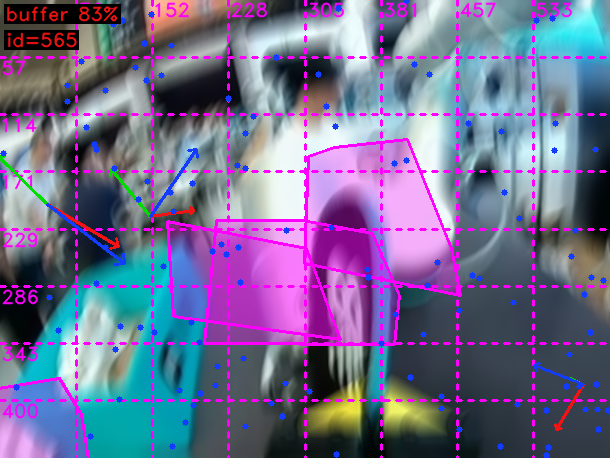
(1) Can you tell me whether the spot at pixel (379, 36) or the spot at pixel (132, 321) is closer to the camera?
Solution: spot at pixel (132, 321)
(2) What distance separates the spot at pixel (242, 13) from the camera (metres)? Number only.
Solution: 5.31
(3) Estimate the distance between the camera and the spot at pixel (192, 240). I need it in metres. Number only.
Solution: 2.11
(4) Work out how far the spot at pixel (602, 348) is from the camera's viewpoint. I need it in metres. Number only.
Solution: 0.29
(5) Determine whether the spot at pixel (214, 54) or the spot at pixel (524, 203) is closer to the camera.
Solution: spot at pixel (524, 203)
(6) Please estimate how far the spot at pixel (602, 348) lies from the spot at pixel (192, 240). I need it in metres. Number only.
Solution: 2.15
